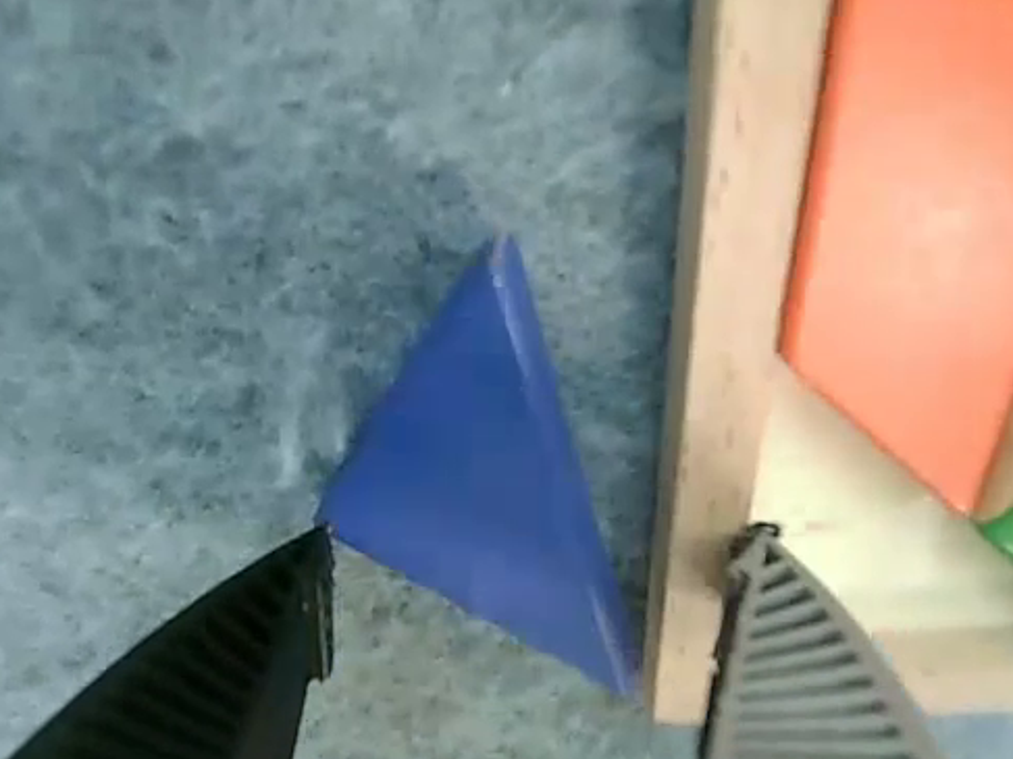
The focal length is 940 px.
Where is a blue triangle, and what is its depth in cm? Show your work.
Location: (458, 491)
Edges: (336, 533), (578, 462)
Apparent span = sqrt((578 - 336)^2 + (533 - 462)^2) = 252 px
Real span: about 3.2 cm
Distance from the camera = focal length * real span / apparent span = 940 * 3.2 / 252 = 11.9 cm
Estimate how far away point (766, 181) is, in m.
0.088
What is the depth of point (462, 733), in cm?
14.9
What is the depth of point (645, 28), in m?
0.089
